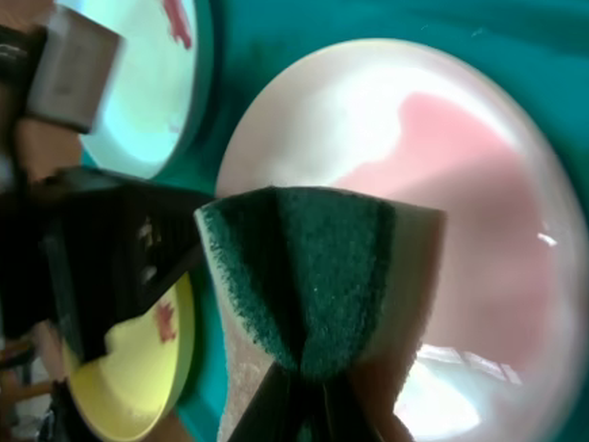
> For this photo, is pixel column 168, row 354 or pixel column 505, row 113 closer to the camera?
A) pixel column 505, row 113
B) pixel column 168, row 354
A
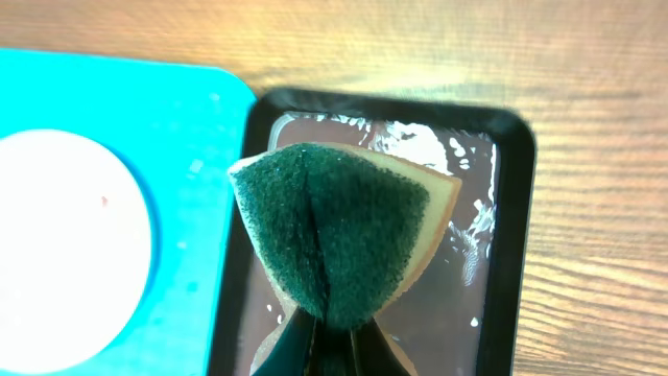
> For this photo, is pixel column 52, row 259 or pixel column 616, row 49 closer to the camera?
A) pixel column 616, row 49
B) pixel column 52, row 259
A
